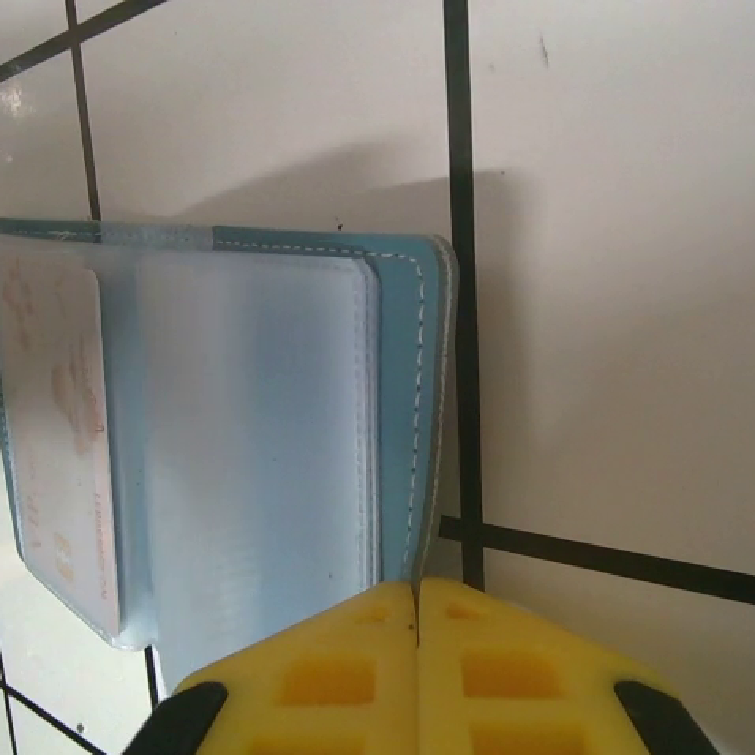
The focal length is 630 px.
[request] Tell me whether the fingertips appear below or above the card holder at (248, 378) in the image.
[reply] Below.
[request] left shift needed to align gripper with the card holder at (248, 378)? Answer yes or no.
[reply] Yes.
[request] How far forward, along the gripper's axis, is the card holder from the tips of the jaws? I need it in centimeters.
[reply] 2.5
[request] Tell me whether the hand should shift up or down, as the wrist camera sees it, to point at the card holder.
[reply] up
